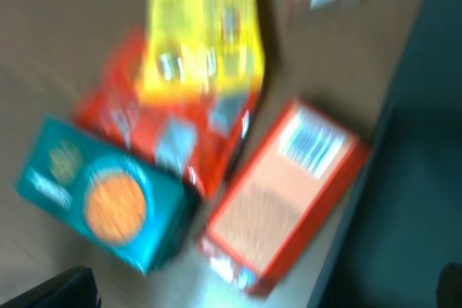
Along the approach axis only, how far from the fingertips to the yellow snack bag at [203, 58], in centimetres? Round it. around 25 cm
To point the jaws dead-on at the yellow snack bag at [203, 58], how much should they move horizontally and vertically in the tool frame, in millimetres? left: 52 mm and up: 27 mm
